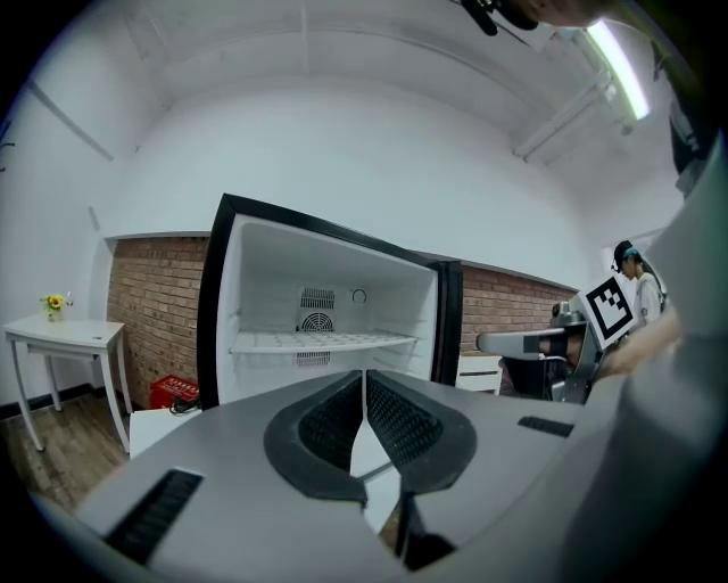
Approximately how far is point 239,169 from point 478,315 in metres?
1.759

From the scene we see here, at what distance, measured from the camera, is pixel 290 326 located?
1.246 ft

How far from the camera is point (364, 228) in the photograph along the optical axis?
82.5cm

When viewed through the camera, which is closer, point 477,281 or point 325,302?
point 325,302

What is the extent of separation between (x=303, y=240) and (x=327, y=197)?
0.728 metres

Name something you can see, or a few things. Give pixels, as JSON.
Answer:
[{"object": "white wire shelf", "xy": [319, 339]}]

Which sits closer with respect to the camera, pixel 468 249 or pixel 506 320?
pixel 468 249

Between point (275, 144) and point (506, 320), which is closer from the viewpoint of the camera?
point (275, 144)

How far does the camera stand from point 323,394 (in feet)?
0.252

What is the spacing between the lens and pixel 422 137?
942 millimetres

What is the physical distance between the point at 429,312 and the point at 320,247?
266 mm

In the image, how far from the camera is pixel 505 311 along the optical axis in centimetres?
107.1

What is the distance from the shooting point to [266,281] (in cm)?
35.2

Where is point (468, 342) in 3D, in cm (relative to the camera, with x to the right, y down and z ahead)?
(68.9, 35.0, 100.1)

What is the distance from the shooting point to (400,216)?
857 mm

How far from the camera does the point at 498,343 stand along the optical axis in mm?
164

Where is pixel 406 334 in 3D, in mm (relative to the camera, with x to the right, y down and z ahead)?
(105, 110, 402)

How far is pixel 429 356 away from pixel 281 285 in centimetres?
36.8
